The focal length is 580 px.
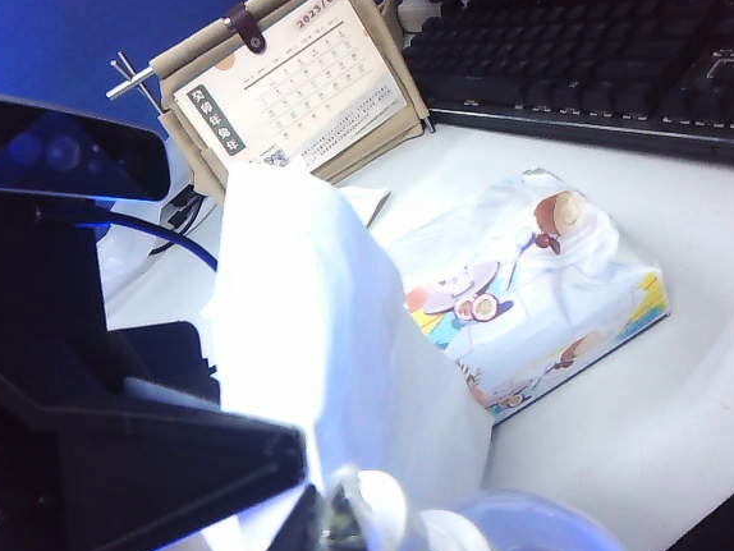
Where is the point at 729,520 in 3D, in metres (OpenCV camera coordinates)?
(0.134, 0.091, 0.213)

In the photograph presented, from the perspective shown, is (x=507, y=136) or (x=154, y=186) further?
(x=507, y=136)

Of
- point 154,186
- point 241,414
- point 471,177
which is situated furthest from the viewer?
point 471,177

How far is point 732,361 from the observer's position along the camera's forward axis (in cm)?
25.2

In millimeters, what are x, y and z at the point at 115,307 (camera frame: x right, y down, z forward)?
(-227, 29, 534)

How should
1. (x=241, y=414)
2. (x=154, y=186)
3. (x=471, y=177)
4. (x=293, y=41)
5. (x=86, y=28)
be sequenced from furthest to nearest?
(x=86, y=28)
(x=293, y=41)
(x=471, y=177)
(x=154, y=186)
(x=241, y=414)

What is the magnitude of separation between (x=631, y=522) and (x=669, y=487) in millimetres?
21

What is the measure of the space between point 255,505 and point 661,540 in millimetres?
173

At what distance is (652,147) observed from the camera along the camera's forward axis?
35.1 cm

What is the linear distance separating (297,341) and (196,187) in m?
0.40

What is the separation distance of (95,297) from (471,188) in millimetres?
292

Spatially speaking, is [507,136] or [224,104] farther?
[224,104]

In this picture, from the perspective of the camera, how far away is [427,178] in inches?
17.71

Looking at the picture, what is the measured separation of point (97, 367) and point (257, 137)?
1.152 ft

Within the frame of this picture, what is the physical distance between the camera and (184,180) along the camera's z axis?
0.60m

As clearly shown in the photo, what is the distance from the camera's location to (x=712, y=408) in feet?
0.80

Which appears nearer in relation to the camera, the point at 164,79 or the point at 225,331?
the point at 225,331

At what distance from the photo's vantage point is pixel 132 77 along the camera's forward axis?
0.48 metres

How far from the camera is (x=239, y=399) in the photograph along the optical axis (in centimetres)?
13.7

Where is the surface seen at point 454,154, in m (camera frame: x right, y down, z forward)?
(0.069, -0.095, 0.454)

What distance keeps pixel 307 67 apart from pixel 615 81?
238mm

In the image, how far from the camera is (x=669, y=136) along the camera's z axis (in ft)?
1.08

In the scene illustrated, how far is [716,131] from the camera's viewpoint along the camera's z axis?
1.017 feet
